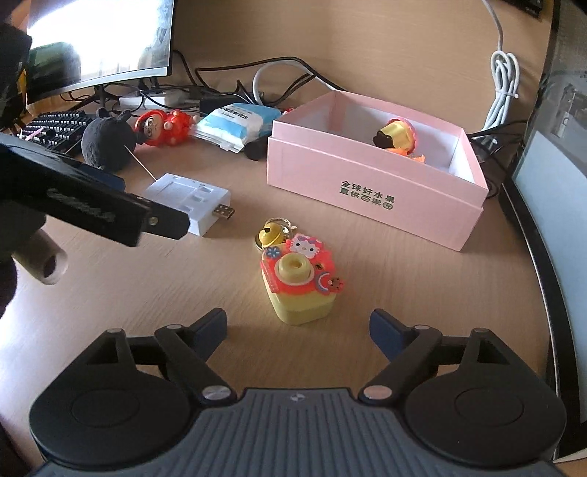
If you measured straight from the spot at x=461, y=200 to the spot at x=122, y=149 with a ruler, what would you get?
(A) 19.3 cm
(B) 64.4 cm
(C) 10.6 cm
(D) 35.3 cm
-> (D)
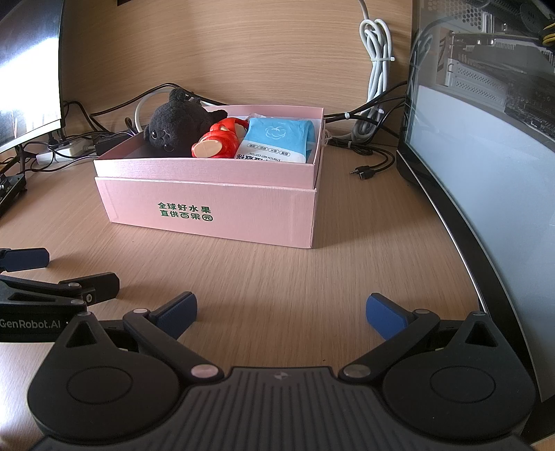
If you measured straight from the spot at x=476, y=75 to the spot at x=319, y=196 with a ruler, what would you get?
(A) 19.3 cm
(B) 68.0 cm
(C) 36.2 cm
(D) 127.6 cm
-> (A)
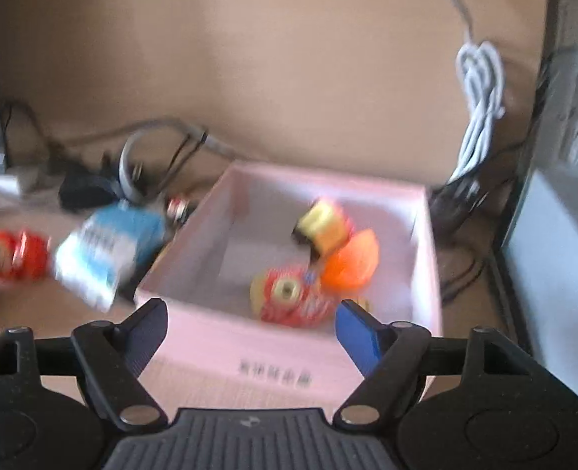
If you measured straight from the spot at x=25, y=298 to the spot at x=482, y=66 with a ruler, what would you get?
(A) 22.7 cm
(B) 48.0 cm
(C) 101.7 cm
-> (B)
